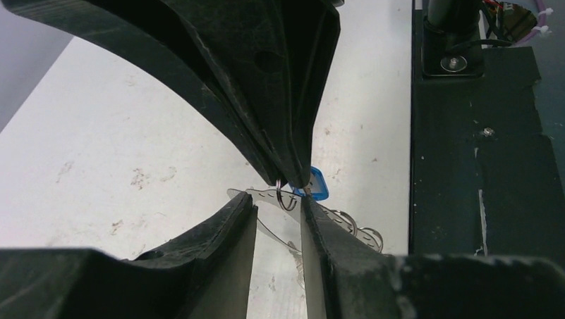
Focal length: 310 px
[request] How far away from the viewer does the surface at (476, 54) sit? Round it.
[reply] It's 0.38 metres away.
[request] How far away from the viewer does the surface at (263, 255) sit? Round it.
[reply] It's 0.33 metres away.
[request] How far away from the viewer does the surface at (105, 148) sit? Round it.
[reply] It's 0.47 metres away.
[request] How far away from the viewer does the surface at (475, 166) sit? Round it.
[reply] It's 0.32 metres away.
